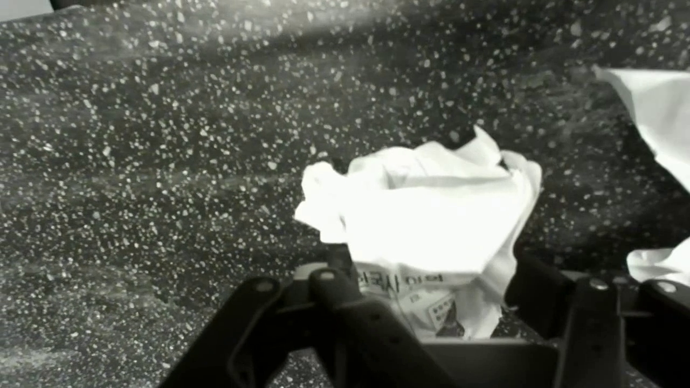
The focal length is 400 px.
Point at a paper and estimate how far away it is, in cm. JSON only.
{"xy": [425, 209], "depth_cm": 13.5}
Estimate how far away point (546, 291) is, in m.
0.118
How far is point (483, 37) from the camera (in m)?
0.130
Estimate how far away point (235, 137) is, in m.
0.166
